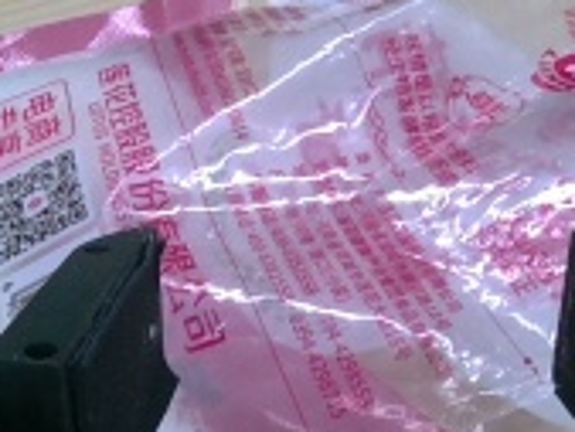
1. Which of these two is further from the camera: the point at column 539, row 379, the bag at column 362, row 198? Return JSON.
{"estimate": "bag at column 362, row 198"}
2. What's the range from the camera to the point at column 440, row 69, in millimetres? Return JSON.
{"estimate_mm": 178}
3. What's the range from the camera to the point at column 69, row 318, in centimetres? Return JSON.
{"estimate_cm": 7.9}
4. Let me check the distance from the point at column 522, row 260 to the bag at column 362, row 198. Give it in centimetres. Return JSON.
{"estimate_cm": 3.6}
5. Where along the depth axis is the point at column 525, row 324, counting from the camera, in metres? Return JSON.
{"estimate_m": 0.138}
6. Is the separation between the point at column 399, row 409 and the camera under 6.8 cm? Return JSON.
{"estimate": false}
